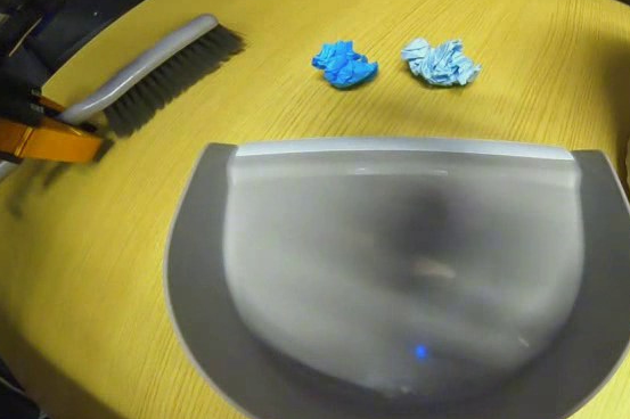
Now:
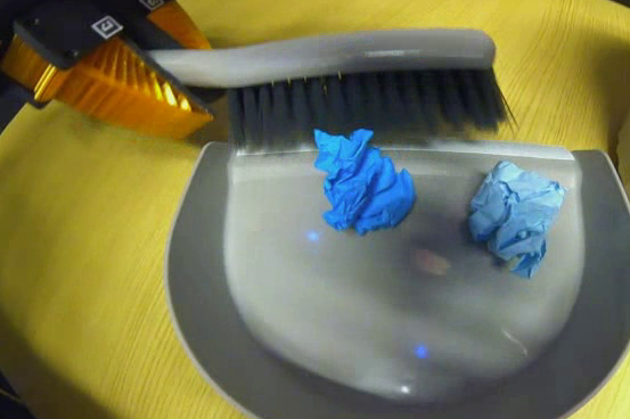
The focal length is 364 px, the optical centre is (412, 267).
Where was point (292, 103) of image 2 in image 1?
moved
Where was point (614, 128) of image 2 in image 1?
[624, 133]
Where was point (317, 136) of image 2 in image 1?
moved
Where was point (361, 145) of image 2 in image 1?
moved
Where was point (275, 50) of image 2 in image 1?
moved
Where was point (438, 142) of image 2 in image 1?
moved
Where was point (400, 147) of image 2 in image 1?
moved
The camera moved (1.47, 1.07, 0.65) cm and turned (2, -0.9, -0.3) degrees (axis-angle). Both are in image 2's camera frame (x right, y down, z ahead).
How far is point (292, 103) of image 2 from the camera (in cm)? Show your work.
Same point in image 1: it moved, so can't triangulate
Depth by eye ~ 15.7 cm
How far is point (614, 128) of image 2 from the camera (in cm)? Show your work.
Same point in image 1: (624, 133)
Lens distortion: too large to triangulate
Depth by eye ~ 22.6 cm
